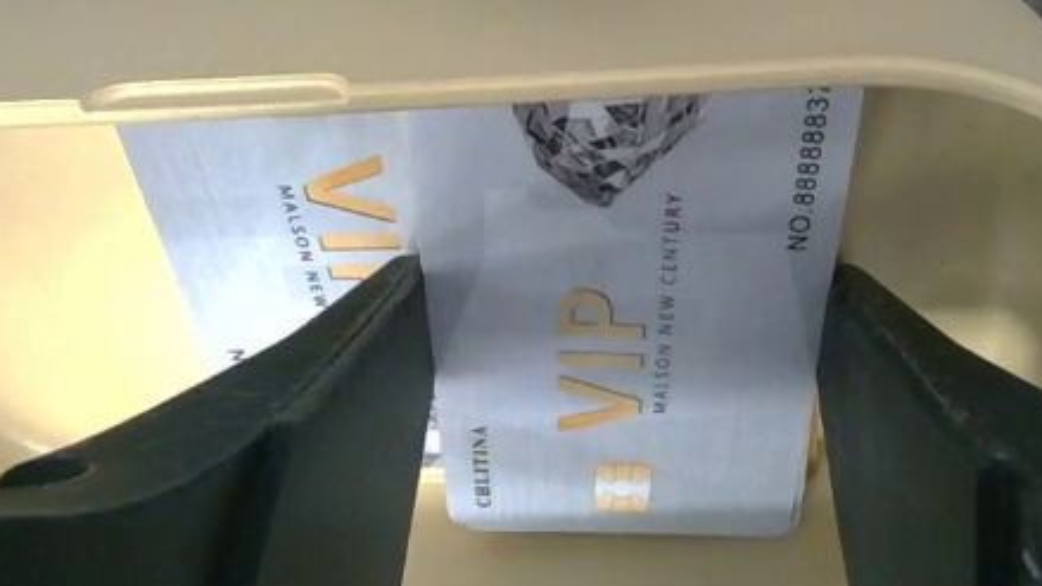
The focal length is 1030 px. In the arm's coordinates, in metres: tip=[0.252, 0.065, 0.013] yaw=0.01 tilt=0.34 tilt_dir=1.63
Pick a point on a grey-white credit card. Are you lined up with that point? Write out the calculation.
Grey-white credit card: at (615, 224)
Where the gripper would land: (622, 284)
Offset right in the image ≈ 0.000 m
Offset up in the image ≈ 0.018 m
Image right, in the arm's axes = (cos(yaw), sin(yaw)) = (cos(0.01), sin(0.01)) = (1.000, 0.010)
Image up, in the arm's axes = (-sin(yaw), cos(yaw)) = (-0.010, 1.000)
Move = offset right × image right + offset up × image up = 0.000 × (1.000, 0.010) + 0.018 × (-0.010, 1.000) = (0.000, 0.018) m
Target = tip + move = (0.252, 0.065) + (0.000, 0.018) = (0.252, 0.083) m
Distance to move = √(0.000² + 0.018²) = 0.018 m
Lined up (within 0.02 m)? 0.018 < 0.02, so yes
